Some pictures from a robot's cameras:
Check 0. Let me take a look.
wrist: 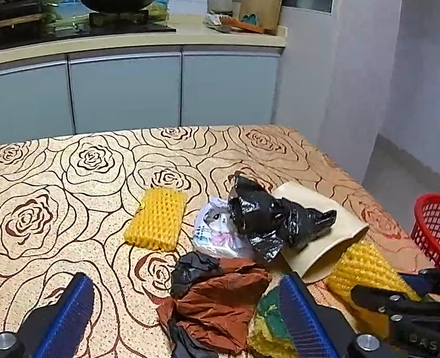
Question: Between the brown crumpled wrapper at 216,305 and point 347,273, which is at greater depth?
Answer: Point 347,273

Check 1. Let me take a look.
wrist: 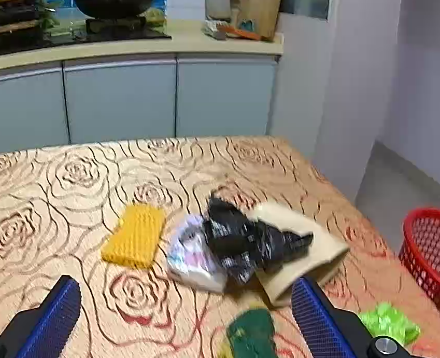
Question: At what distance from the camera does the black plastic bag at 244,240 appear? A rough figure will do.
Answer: 240 millimetres

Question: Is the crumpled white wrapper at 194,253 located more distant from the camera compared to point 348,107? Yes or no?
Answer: No

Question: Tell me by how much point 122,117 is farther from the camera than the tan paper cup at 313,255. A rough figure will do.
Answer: 733 millimetres

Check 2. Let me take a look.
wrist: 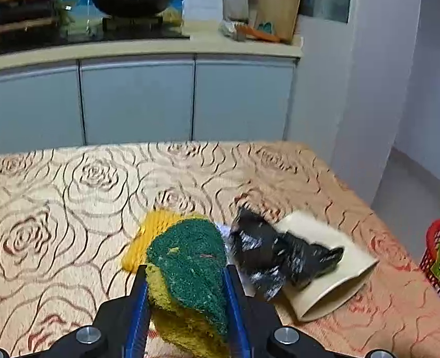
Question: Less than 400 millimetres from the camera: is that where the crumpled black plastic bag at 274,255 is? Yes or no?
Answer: Yes

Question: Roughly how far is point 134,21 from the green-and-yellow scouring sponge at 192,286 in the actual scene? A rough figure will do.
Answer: 1210 millimetres

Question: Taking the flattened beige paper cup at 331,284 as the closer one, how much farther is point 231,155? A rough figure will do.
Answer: 260 millimetres

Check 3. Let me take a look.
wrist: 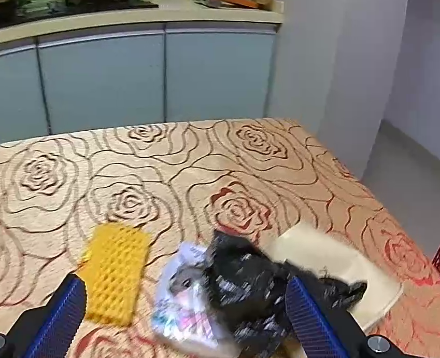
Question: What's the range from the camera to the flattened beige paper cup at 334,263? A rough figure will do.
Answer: 185 millimetres

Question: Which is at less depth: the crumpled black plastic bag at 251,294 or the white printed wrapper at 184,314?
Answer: The crumpled black plastic bag

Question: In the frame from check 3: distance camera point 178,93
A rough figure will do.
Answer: 966 millimetres

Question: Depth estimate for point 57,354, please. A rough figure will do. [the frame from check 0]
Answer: 71 millimetres

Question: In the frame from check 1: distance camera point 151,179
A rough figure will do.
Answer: 410 millimetres

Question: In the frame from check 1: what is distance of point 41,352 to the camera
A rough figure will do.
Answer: 68 millimetres

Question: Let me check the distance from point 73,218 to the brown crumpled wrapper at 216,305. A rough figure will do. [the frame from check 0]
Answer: 186 millimetres

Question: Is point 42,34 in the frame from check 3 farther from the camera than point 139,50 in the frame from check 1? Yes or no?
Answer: No

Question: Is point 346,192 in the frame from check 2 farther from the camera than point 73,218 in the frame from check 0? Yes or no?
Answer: Yes

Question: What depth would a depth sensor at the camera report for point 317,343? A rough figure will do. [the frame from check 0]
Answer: 81 millimetres

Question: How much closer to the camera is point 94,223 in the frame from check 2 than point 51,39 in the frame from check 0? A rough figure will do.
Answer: 516 millimetres

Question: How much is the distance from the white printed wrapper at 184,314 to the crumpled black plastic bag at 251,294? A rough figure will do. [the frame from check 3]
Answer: 49 millimetres

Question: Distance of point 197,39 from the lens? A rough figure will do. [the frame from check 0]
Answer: 966 millimetres

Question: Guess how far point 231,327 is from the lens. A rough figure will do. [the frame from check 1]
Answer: 212 millimetres

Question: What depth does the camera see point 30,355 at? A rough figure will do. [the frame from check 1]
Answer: 62 millimetres

